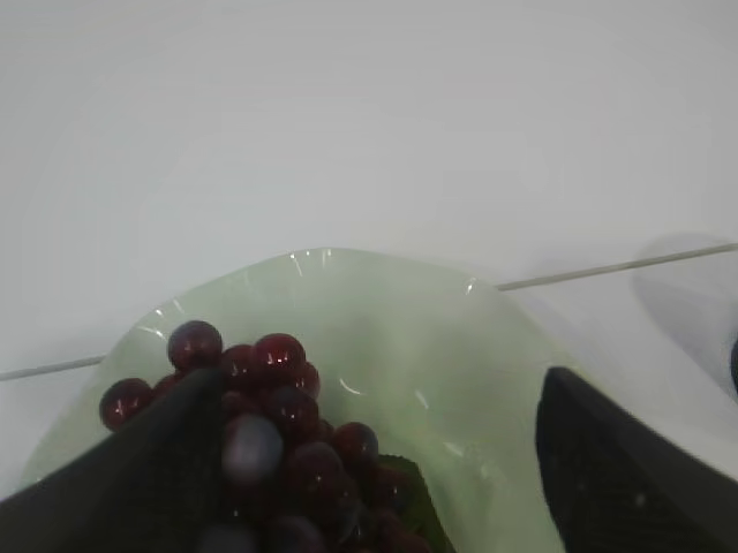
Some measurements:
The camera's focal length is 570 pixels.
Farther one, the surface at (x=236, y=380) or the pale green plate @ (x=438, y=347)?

The pale green plate @ (x=438, y=347) is further.

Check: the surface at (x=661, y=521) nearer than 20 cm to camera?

yes

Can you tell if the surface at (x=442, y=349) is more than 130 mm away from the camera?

yes

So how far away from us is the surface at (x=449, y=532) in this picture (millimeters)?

About 222 mm.

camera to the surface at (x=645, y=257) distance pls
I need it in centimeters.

31.1 cm or so.

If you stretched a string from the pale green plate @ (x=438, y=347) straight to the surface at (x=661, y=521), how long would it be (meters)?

I'd say 0.182 m.

